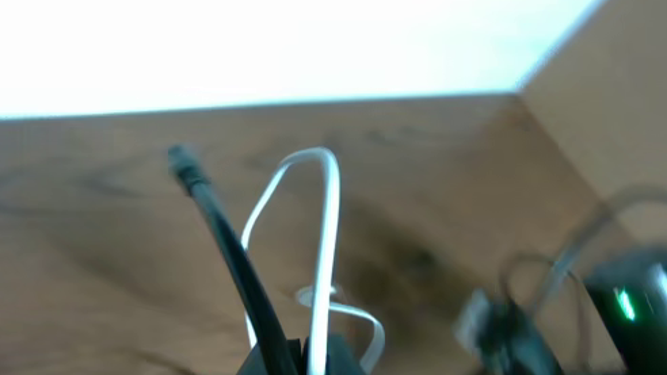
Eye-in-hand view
Input: From this vantage point, how far off is the point at 605,7 in inches?
Output: 33.8 inches.
Input: The point at 119,130 vs the point at 457,114, which is nearer the lens?
Output: The point at 119,130.
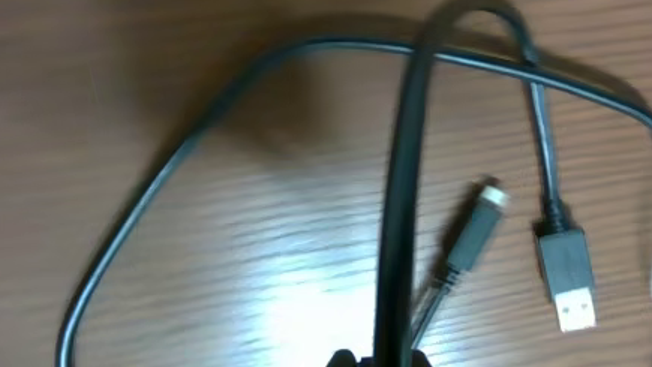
Input: From this vantage point, how far off is the point at 2,131 in inches?
Output: 5.2 inches.
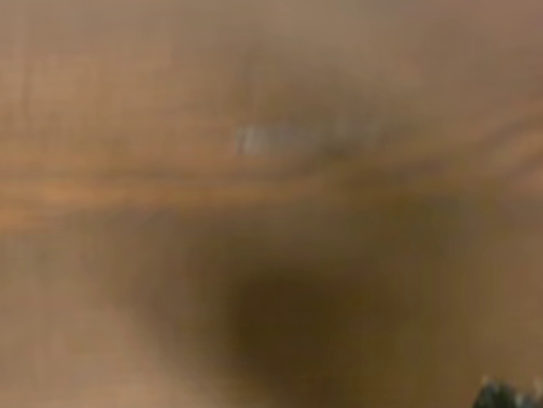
Input: From this vantage point, how far off is the point at 71,69 in inches?
Output: 13.5 inches.
